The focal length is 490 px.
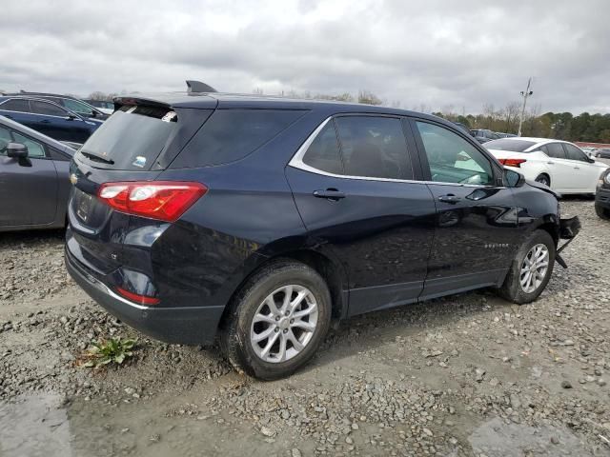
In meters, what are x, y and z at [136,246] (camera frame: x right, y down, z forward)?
(-0.88, 0.09, 2.59)

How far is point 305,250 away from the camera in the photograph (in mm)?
3084

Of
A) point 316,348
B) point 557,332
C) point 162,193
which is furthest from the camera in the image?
point 557,332

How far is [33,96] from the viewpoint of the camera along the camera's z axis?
476 inches

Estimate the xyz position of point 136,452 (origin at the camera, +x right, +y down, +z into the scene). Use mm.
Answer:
(-840, 1121, 2461)

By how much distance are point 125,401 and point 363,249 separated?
1.73 m

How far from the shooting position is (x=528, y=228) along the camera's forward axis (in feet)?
14.9

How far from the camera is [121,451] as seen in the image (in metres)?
2.46

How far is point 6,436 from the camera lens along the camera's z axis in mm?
2500

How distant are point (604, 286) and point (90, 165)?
17.5 feet

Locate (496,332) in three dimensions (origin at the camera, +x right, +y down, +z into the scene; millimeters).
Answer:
(1610, 879, 4152)

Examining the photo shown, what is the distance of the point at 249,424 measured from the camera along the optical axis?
2742mm

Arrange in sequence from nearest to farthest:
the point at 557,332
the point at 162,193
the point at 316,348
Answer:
the point at 162,193 → the point at 316,348 → the point at 557,332

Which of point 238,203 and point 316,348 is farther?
point 316,348

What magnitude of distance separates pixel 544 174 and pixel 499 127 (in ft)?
210

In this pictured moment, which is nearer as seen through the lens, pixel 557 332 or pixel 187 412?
pixel 187 412

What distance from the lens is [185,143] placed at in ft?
8.99

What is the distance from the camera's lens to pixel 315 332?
3217 millimetres

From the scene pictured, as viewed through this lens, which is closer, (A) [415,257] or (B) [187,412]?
(B) [187,412]

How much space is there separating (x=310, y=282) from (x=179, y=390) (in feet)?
3.39

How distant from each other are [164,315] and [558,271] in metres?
5.02

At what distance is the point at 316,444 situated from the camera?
2.62 m

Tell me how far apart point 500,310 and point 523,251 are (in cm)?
59
